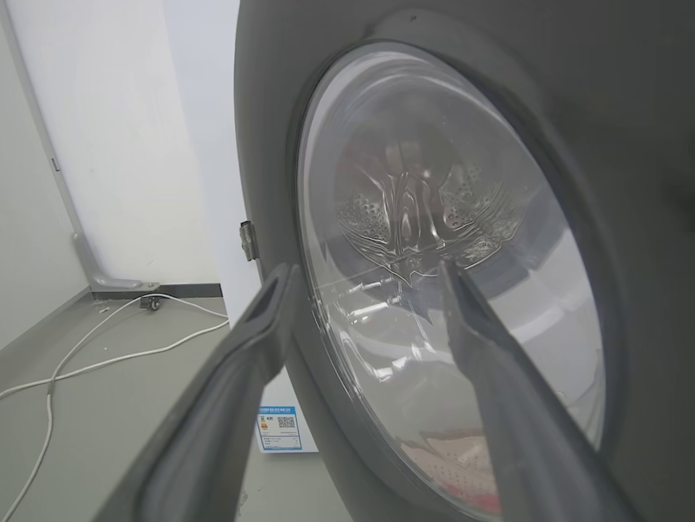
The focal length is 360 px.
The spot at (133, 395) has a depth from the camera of 34 in.
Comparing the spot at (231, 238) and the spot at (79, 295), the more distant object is the spot at (79, 295).
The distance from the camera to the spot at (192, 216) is 43 in.
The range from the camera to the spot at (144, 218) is 43 in.
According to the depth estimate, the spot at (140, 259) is 46 in from the camera.
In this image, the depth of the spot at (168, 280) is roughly 47 in.
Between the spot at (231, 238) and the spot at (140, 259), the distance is 34 in.
